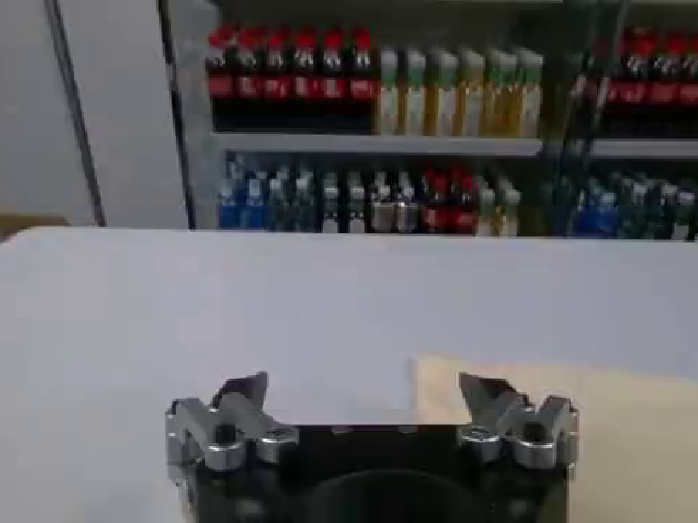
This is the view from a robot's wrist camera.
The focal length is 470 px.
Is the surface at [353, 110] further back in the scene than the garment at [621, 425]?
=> yes
